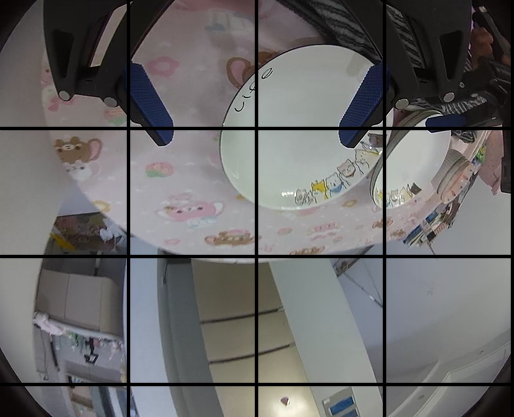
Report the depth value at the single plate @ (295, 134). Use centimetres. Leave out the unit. 20.9
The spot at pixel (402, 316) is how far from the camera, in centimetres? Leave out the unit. 197.7
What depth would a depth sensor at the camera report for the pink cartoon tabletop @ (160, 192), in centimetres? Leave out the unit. 22.2
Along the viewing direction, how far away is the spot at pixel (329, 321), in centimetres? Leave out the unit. 155.8
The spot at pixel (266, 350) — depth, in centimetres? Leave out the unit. 88.3
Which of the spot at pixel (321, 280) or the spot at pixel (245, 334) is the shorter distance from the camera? spot at pixel (245, 334)
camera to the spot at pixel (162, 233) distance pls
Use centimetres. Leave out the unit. 28.2
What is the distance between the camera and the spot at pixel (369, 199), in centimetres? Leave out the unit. 35.7
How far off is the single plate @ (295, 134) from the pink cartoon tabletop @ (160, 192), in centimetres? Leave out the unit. 17.4
